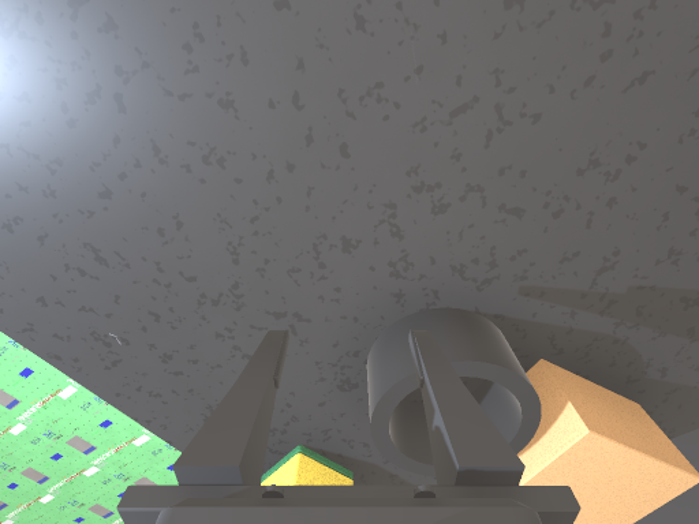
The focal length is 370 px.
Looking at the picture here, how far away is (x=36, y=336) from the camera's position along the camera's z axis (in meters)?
0.242

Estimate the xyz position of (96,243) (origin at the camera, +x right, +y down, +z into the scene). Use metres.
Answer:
(-0.146, -0.011, 0.211)

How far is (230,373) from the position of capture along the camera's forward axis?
0.257 metres

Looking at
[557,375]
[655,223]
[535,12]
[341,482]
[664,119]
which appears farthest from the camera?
[341,482]

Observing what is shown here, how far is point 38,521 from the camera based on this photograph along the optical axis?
1514 mm

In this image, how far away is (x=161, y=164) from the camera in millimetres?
190

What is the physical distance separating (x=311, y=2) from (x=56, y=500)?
6.598 feet

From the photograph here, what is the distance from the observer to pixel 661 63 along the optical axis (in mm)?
168

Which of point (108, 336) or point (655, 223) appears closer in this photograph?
point (655, 223)

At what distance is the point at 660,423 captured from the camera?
28.1cm

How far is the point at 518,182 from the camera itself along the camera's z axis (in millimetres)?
194

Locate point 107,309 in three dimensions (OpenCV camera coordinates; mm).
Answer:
(-154, 30, 232)

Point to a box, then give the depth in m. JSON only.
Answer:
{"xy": [601, 450], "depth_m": 0.207}

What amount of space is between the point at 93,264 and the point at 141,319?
44mm

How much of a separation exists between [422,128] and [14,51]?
0.191 m

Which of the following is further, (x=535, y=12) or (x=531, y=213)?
(x=531, y=213)

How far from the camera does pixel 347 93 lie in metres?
0.174

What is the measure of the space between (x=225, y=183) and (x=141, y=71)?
0.061m
